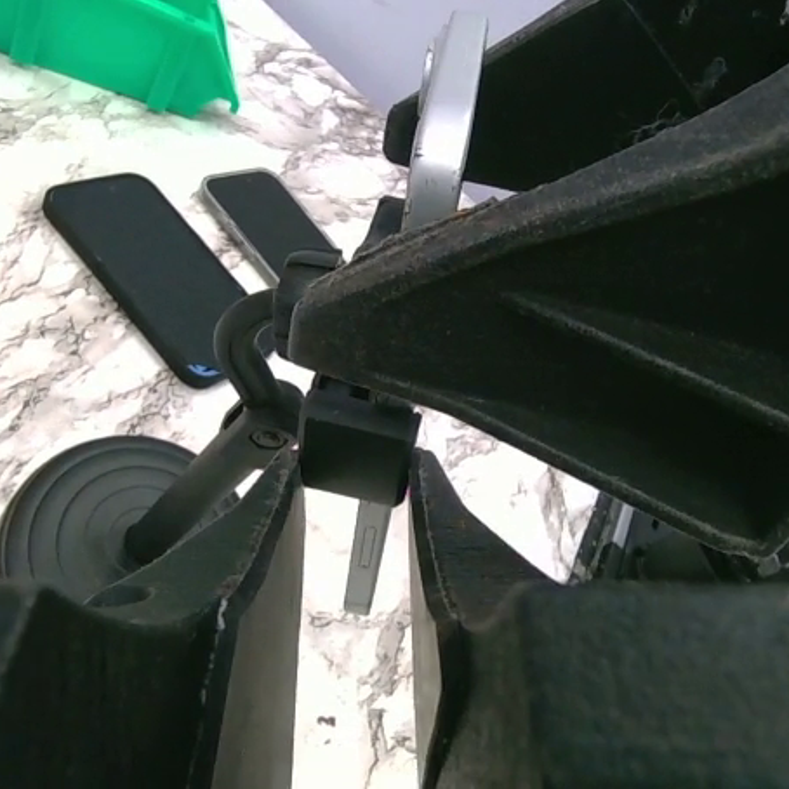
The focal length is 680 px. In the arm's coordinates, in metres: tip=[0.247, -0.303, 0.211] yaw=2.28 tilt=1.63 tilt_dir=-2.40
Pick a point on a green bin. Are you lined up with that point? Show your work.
Green bin: pixel (131, 25)
Spot straight below the gripper: (359, 466)
Offset right in the image ≈ -0.119 m
Offset up in the image ≈ 0.394 m
Image right, in the arm's axes = (cos(yaw), sin(yaw)) = (cos(2.28), sin(2.28)) = (-0.651, 0.759)
Image up, in the arm's axes = (-sin(yaw), cos(yaw)) = (-0.759, -0.651)
Move = offset right × image right + offset up × image up = -0.119 × (-0.651, 0.759) + 0.394 × (-0.759, -0.651) = (-0.222, -0.347) m
Target = tip + move = (0.247, -0.303) + (-0.222, -0.347) = (0.025, -0.650) m
Distance to move = √((-0.222)² + (-0.347)²) = 0.412 m
Lined up (within 0.02 m)? 0.412 ≥ 0.02, so no
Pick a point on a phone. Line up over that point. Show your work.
Phone: pixel (169, 284)
Spot straight below the gripper: (359, 466)
Offset right in the image ≈ -0.037 m
Offset up in the image ≈ 0.229 m
Image right, in the arm's axes = (cos(yaw), sin(yaw)) = (cos(2.28), sin(2.28)) = (-0.651, 0.759)
Image up, in the arm's axes = (-sin(yaw), cos(yaw)) = (-0.759, -0.651)
Move = offset right × image right + offset up × image up = -0.037 × (-0.651, 0.759) + 0.229 × (-0.759, -0.651) = (-0.150, -0.177) m
Target = tip + move = (0.247, -0.303) + (-0.150, -0.177) = (0.097, -0.480) m
Distance to move = √((-0.150)² + (-0.177)²) = 0.232 m
Already lined up (within 0.02 m)? 0.232 ≥ 0.02, so no
